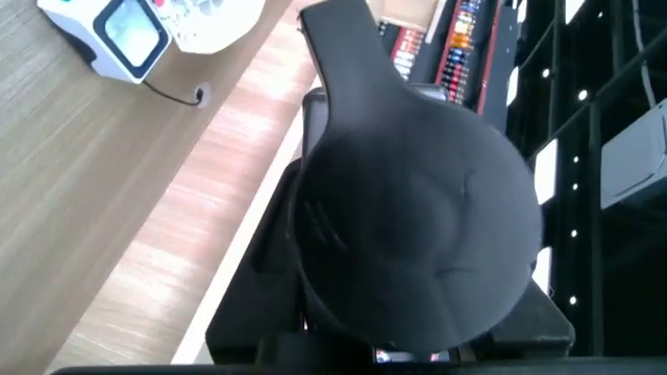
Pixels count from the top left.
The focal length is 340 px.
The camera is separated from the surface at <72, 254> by 54.0cm.
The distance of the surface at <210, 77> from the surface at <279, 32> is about 29.7cm.
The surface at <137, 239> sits 62.9cm from the camera.
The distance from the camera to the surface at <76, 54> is 43.7cm.
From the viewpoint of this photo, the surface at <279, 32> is 93.5cm away.
